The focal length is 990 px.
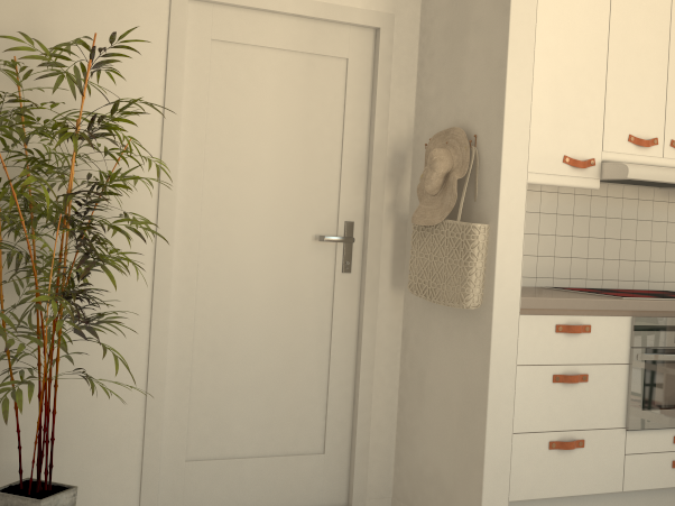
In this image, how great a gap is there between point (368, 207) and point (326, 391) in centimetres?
76

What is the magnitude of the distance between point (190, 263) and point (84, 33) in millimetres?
925

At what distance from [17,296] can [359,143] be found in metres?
1.48

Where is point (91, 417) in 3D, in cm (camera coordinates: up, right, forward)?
(-59, -88, 357)

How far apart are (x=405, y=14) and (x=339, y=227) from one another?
927 millimetres

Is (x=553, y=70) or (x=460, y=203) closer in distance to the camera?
(x=460, y=203)

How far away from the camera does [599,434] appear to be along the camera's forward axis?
3.95 meters

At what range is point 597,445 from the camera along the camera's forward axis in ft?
13.0

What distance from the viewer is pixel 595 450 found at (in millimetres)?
3947

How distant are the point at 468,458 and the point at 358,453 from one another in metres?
0.54

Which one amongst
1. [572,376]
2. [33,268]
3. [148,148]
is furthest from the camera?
[572,376]

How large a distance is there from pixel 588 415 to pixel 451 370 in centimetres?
57

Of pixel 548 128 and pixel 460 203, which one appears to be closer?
pixel 460 203

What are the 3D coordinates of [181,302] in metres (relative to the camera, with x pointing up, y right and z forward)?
(-0.18, -0.59, 3.73)

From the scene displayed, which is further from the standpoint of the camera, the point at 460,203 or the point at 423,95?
the point at 423,95

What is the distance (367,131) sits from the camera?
13.3ft

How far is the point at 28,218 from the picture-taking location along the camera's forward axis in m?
3.43

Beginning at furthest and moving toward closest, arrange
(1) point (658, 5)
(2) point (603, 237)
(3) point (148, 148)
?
(2) point (603, 237) → (1) point (658, 5) → (3) point (148, 148)

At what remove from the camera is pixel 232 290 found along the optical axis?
384 cm

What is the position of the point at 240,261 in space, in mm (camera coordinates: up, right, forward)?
(-34, -376, 3847)

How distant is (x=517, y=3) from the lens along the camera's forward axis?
360 cm

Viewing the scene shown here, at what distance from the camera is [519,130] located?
3.63 meters

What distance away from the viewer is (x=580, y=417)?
3.90m
